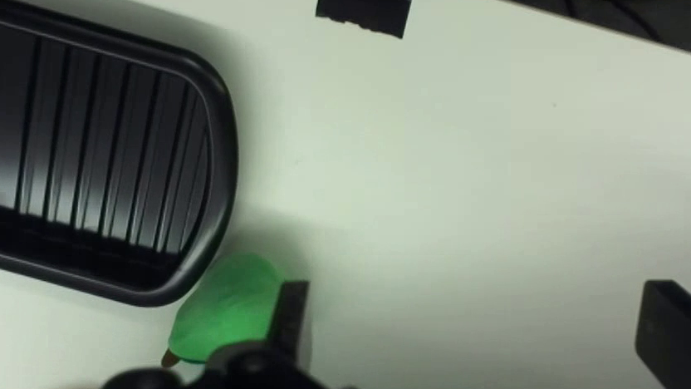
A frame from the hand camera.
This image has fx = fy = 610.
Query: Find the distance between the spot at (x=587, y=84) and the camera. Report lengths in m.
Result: 0.341 meters.
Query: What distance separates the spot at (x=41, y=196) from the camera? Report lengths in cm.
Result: 38.1 centimeters.
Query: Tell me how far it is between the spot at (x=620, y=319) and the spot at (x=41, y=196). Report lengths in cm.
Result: 36.8 centimeters.
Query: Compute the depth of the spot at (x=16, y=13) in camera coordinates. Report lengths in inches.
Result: 13.0 inches.
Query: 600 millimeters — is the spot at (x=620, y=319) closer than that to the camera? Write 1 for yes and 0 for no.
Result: 1
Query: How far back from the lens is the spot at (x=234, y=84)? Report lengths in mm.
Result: 356 millimeters.
